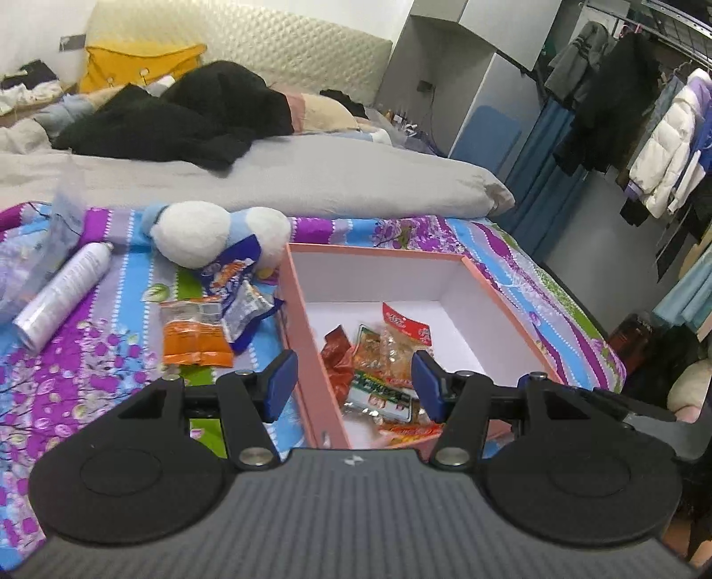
Operator: How far is the point at (x=92, y=412) from where the picture was taken?
Robot: 0.28 m
Operator: What's the z-distance of the point at (x=378, y=293) from the camera?
Robot: 0.59 m
Operator: Estimate, in the real 3D scene, the distance from the point at (x=317, y=258) to the point at (x=378, y=293).
Robot: 0.15 m
Operator: Nearer to camera: the point at (x=300, y=14), or the point at (x=317, y=258)?
Robot: The point at (x=317, y=258)
